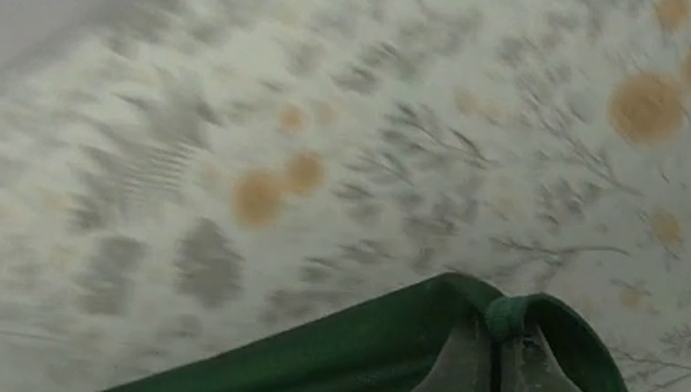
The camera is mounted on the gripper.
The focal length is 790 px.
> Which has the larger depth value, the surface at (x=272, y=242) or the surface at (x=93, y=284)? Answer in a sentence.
The surface at (x=93, y=284) is more distant.
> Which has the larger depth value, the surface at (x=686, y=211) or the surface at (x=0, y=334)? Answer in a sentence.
The surface at (x=0, y=334) is more distant.
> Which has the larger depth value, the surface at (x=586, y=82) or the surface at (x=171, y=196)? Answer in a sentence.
The surface at (x=171, y=196) is more distant.
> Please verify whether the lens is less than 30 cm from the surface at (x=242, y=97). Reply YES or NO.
NO
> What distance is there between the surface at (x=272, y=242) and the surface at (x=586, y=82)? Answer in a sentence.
That's roughly 22.9 cm.
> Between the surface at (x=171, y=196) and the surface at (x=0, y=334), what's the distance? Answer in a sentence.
It comes to 19.8 cm.
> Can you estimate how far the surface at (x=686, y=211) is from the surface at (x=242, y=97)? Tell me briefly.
About 30.7 cm, straight-line.
